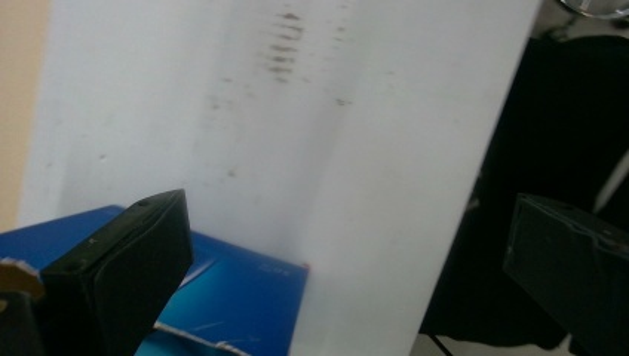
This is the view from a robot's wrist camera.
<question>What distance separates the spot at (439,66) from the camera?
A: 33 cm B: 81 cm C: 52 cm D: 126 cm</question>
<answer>A</answer>
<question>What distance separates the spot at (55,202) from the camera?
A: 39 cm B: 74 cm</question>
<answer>A</answer>
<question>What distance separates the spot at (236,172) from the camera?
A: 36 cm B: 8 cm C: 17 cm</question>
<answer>A</answer>
